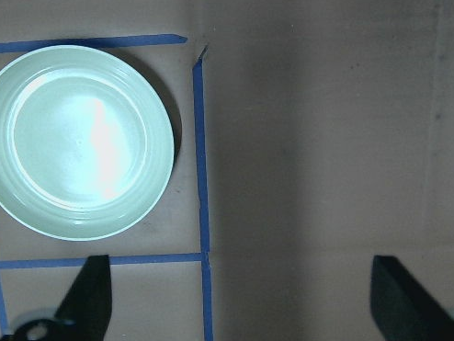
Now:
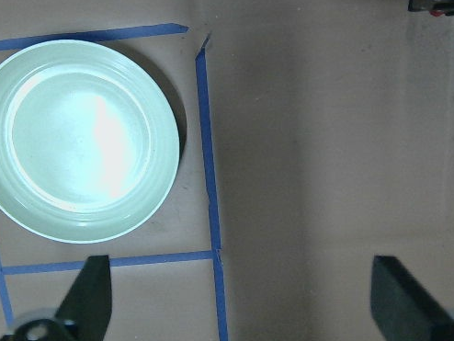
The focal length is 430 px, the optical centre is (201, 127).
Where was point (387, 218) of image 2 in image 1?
[370, 228]
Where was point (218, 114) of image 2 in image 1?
[212, 122]
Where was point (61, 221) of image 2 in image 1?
[57, 218]
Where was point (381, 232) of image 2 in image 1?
[364, 241]
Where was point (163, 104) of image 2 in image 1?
[160, 110]
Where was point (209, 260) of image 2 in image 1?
[198, 262]
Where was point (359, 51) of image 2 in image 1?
[349, 68]
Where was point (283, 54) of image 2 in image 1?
[276, 68]
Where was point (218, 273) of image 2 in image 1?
[206, 275]
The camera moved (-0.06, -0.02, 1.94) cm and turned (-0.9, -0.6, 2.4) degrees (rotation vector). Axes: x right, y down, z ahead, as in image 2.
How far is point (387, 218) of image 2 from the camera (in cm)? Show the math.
Same point in image 1: (370, 228)
Lens distortion: small
With the camera's turn undone = (370, 228) rotated by (0.9, 0.6, -2.4) degrees = (379, 214)
Disparity in x = 379 - 387 = -8 px, too small to triangulate
Depth ≈ 45.2 cm
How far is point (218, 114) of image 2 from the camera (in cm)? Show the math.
Same point in image 1: (212, 122)
Lens distortion: small
With the camera's turn undone = (212, 122) rotated by (0.9, 0.6, -2.4) degrees = (216, 115)
Disparity in x = 216 - 218 = -2 px, too small to triangulate
Depth ≈ 42.2 cm
